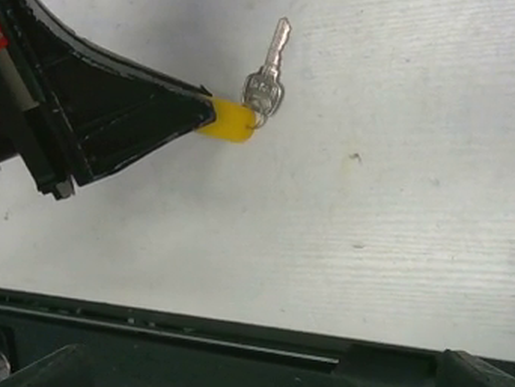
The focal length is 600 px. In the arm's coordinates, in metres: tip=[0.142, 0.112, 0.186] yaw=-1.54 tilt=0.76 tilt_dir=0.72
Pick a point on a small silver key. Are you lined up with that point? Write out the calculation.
Small silver key: at (264, 94)
Going straight down, the gripper lands at: (461, 222)
Gap right in the image ≈ -0.118 m
Gap up in the image ≈ 0.062 m
Image right, in the arm's axes = (cos(yaw), sin(yaw)) = (cos(-1.54), sin(-1.54)) = (0.031, -1.000)
Image up, in the arm's axes = (-sin(yaw), cos(yaw)) = (1.000, 0.031)
Move = gap right × image right + gap up × image up = -0.118 × (0.031, -1.000) + 0.062 × (1.000, 0.031) = (0.058, 0.120) m
Target = tip + move = (0.142, 0.112) + (0.058, 0.120) = (0.200, 0.232) m
Length of the move = √(0.058² + 0.120²) = 0.133 m
Lined up (within 0.02 m)? 0.133 ≥ 0.02, so no
